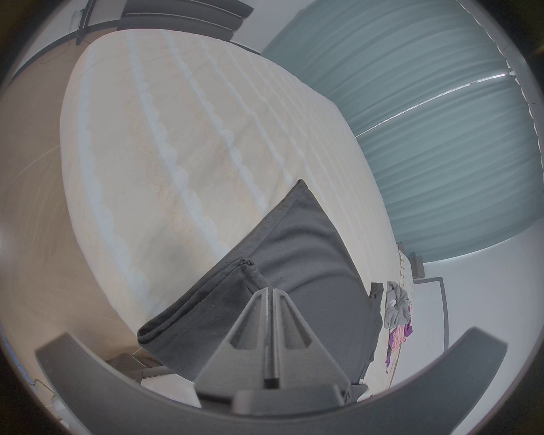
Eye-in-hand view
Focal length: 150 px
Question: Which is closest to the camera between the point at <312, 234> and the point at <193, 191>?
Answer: the point at <193, 191>

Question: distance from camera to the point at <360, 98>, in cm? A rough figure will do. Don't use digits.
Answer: one hundred three centimetres

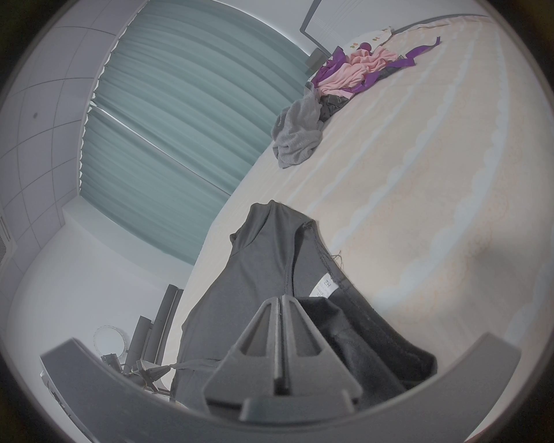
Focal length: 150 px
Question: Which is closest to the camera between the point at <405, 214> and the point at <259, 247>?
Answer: the point at <405, 214>

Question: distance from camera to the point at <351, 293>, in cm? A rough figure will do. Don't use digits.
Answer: eleven centimetres

